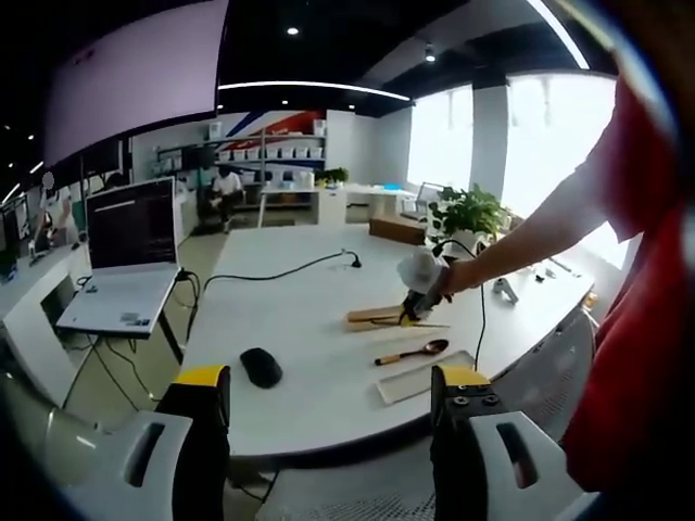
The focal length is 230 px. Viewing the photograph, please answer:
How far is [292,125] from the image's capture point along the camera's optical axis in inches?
189.00

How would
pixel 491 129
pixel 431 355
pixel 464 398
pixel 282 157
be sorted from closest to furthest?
pixel 464 398
pixel 431 355
pixel 491 129
pixel 282 157

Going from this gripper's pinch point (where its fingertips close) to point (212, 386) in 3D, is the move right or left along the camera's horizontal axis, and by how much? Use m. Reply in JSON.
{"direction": "left", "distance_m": 0.054}

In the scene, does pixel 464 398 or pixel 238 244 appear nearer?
pixel 464 398

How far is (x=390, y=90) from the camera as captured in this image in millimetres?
3800

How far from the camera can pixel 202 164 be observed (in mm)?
3559

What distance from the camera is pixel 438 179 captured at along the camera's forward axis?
361.9 cm

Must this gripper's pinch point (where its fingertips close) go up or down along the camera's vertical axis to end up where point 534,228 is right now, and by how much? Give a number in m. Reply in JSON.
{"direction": "up", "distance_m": 0.108}

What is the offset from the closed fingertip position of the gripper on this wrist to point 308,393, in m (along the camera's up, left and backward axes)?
(-0.185, 0.058, -0.246)

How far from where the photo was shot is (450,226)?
45.42 inches

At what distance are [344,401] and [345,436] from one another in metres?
0.07

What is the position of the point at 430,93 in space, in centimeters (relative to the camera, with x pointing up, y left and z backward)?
(319.8, -165.9, -320.6)

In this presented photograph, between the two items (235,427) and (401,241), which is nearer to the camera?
(235,427)

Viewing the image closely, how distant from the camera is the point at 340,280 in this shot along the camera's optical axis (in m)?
0.77

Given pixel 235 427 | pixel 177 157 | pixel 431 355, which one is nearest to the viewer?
pixel 235 427

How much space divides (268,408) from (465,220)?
1210mm

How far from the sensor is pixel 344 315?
599 mm

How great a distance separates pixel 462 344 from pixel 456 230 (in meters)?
0.82

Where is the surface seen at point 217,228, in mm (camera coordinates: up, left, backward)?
(716, 2492, -4097)

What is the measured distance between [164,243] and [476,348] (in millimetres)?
855

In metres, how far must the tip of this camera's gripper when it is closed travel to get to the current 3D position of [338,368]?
0.35

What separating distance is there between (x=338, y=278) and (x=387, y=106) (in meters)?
5.57

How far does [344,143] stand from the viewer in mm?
5198

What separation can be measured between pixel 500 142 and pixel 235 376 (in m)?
3.26

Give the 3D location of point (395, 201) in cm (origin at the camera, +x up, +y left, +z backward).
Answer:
(96.4, -82.1, -337.5)

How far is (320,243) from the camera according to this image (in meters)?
1.09

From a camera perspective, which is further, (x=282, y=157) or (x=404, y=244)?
(x=282, y=157)
